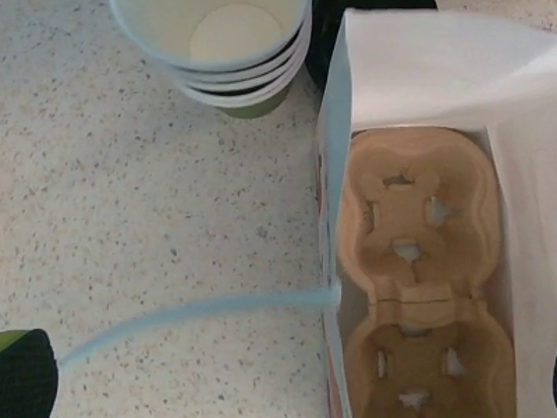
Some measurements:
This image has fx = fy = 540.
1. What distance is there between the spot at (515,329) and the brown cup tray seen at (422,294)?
6 centimetres or so.
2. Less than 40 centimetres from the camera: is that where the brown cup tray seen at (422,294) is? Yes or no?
yes
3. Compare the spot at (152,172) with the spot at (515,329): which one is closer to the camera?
The spot at (515,329).
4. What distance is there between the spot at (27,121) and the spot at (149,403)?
The distance is about 22 centimetres.
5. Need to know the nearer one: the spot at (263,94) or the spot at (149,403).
The spot at (263,94) is the nearer one.
